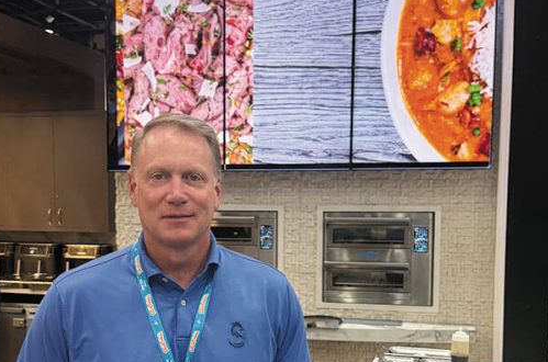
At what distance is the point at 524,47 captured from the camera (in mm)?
2823

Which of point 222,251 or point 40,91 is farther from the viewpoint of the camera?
point 40,91

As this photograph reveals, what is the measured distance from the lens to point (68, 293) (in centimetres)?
132

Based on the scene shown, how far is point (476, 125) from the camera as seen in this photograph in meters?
2.92

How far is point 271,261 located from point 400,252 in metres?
0.70

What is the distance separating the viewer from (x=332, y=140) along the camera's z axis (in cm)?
308

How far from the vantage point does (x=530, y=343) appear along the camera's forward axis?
2866 mm

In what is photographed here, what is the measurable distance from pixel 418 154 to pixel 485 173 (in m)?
0.37

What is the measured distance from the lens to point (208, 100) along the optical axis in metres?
3.23

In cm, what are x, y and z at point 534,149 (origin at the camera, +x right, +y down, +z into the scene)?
(125, -15, 283)

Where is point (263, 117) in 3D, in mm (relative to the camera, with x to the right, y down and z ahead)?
(-58, -336, 3161)

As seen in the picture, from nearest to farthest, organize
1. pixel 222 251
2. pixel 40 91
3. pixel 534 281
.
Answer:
pixel 222 251, pixel 534 281, pixel 40 91

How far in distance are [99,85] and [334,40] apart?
4.62 meters

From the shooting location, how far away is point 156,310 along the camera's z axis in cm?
134

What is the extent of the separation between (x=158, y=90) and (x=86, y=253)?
330 centimetres

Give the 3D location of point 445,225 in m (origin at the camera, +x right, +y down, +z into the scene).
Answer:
(0.89, 0.23, 3.09)

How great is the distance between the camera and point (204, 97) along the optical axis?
127 inches

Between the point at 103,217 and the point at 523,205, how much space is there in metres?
4.19

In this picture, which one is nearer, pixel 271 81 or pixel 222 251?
pixel 222 251

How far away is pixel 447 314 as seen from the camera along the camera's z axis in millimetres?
3096

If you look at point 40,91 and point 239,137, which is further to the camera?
point 40,91

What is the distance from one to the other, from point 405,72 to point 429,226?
2.63 ft

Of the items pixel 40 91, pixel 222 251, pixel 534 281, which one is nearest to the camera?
pixel 222 251
